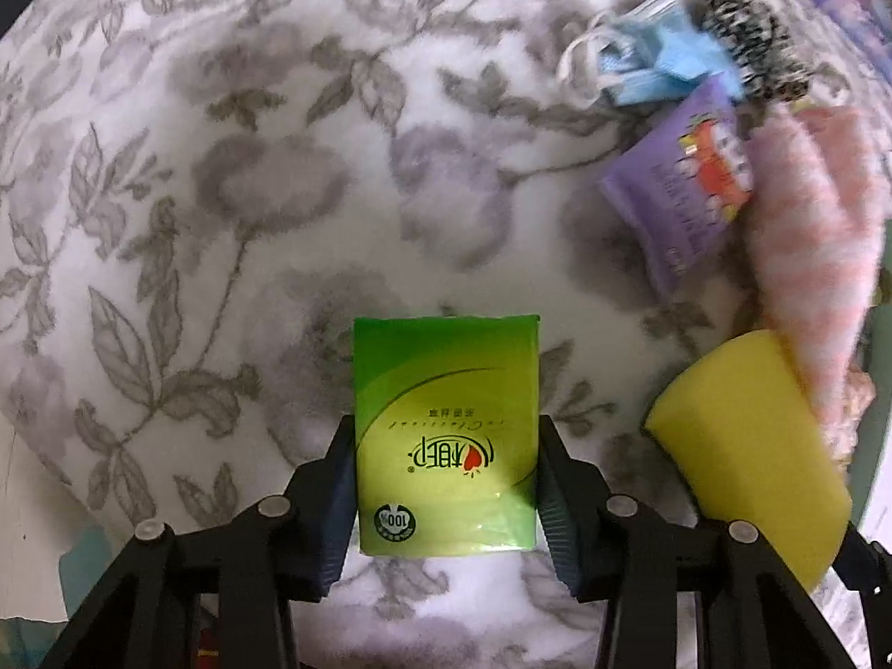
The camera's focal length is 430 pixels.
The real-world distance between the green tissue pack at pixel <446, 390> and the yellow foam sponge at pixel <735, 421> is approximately 9.2 centimeters.
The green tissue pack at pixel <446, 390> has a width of 4.5 centimeters.
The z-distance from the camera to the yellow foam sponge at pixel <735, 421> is 10.8 centimeters.
